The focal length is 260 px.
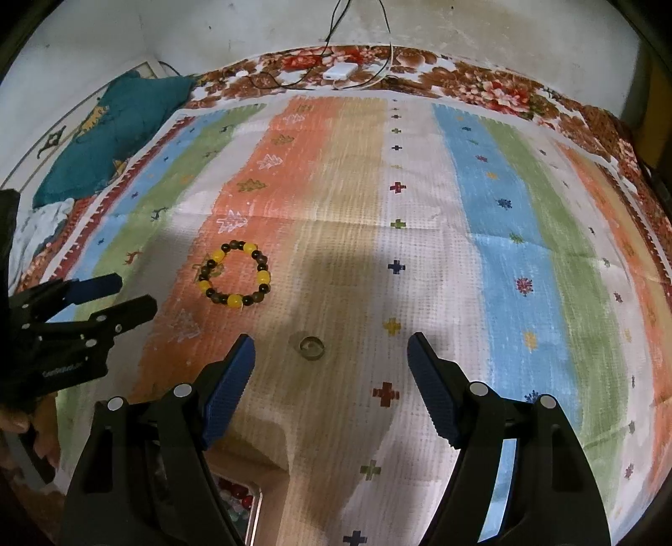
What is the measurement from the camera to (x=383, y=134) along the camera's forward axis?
1.264 feet

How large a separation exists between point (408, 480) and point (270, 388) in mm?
127

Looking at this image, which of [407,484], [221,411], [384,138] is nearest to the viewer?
[221,411]

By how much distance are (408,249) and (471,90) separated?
2.044ft

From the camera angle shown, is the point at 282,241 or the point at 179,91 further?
the point at 179,91

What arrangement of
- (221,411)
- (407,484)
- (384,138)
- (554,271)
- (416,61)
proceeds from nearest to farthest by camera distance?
(221,411) < (407,484) < (554,271) < (384,138) < (416,61)

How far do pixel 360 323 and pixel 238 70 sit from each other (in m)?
0.976

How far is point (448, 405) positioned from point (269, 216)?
0.888 feet

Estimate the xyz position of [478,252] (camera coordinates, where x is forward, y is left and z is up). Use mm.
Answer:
(238, -148, 23)

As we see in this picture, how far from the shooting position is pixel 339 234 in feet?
0.870

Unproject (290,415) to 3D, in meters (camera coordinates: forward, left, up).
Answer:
(0.172, 0.033, -0.105)

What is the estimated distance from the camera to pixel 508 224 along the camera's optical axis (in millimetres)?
256

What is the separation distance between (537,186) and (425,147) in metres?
0.199

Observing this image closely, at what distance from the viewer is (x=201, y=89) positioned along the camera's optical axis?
63.6 cm

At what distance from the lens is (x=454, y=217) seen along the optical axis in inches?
10.51

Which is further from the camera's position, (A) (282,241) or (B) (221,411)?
(A) (282,241)

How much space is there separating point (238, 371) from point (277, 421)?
104 mm

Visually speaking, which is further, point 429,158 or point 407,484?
point 429,158

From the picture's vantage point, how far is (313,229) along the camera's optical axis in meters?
0.273

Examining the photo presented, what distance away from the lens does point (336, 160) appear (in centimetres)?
34.6

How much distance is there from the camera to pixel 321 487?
13.7 cm

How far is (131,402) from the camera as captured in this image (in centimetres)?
16.9

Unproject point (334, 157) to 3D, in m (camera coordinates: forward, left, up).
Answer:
(0.352, 0.000, 0.173)
